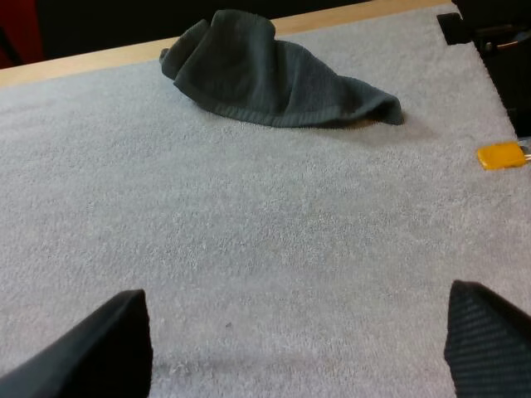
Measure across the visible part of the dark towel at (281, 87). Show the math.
Real size ≈ 9.9 cm
Edge pixels: (260, 123), (304, 49)
Apparent size = √((304 − 260)² + (123 − 49)²) = 86 px
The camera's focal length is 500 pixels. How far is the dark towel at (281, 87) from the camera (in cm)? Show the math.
Depth = focal length × real size ÷ apparent size = 500 × 9.9 ÷ 86 = 57.6 cm
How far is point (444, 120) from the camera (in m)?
0.488
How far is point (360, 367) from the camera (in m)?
0.334
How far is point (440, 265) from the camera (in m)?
0.375
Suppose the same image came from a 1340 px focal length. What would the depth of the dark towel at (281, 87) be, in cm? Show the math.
Depth = focal length × real size ÷ apparent size = 1340 × 9.9 ÷ 86 = 154.3 cm
